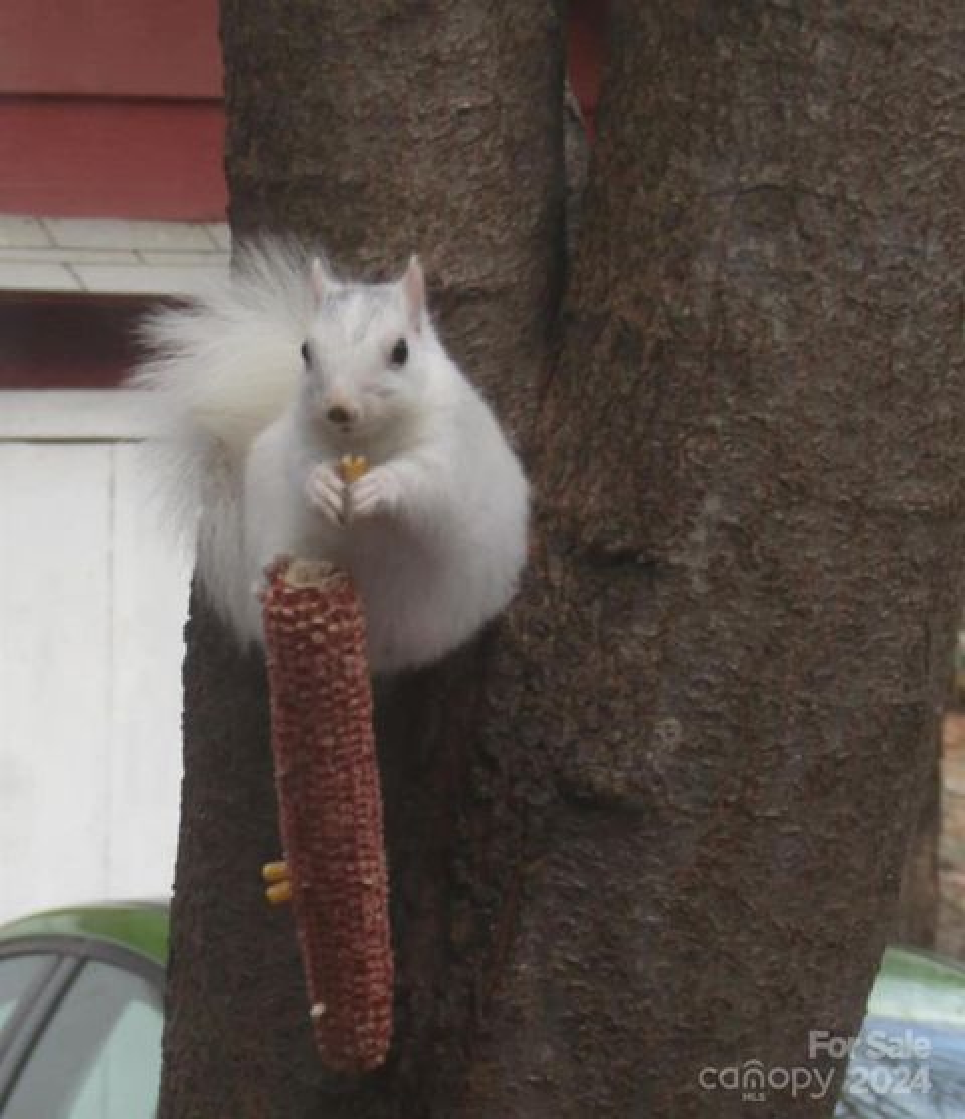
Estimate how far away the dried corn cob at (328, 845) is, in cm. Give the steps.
Edge pixels: (305, 559), (347, 1070)
True size ≈ 18.5 cm
Size in pixels = √((347 − 305)² + (1070 − 559)²) = 513 px
Focal length ≈ 8660 px
Distance = focal length × true size / size in pixels = 8660 × 18.5 / 513 = 312.3 cm
